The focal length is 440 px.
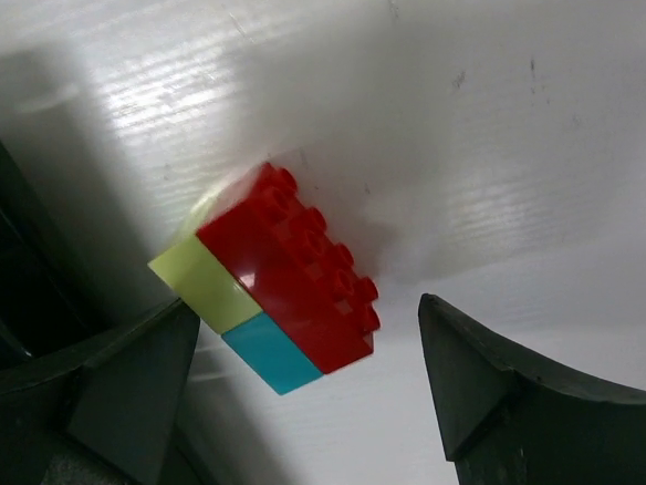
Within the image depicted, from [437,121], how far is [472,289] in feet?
0.209

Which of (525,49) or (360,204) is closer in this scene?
(525,49)

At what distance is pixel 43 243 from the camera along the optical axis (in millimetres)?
127

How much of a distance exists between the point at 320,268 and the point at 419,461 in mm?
137

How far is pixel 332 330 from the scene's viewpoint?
0.132 m

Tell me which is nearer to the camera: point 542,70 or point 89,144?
point 542,70

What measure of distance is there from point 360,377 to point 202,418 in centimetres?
8.0

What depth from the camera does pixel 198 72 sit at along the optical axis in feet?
0.422

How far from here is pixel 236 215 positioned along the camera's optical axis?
0.116 metres

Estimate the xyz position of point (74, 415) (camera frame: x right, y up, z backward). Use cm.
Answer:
(-4.4, -3.1, -7.6)

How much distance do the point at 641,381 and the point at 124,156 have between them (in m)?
0.214

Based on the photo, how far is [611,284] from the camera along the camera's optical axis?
152mm

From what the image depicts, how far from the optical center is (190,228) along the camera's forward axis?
0.130m

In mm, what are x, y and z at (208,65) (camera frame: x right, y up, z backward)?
(-34, 52, -127)

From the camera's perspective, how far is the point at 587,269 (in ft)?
0.493

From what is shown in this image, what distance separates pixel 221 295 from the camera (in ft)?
0.420

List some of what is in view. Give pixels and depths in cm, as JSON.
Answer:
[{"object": "cyan brick", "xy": [275, 357], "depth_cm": 13.8}, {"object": "red brick", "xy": [292, 268], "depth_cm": 12.2}, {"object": "lime green brick", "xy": [204, 278], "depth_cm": 12.6}]
